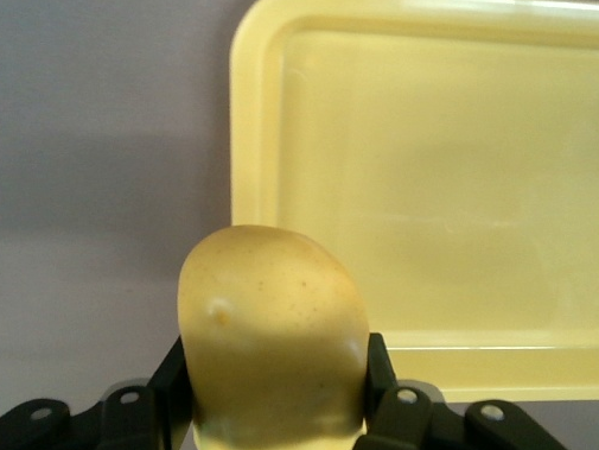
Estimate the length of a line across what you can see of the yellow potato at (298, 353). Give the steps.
Real size ~ 5.2 cm
Endpoints: (185, 353), (365, 353)
Apparent size = 365 - 185 = 180 px
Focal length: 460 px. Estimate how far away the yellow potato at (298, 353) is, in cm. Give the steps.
Depth = focal length * real size / apparent size = 460 * 5.2 / 180 = 13.3 cm
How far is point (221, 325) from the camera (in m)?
0.125
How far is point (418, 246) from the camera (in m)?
0.289
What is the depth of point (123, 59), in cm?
23.0
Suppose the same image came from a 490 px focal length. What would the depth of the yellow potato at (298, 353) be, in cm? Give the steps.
Depth = focal length * real size / apparent size = 490 * 5.2 / 180 = 14.2 cm
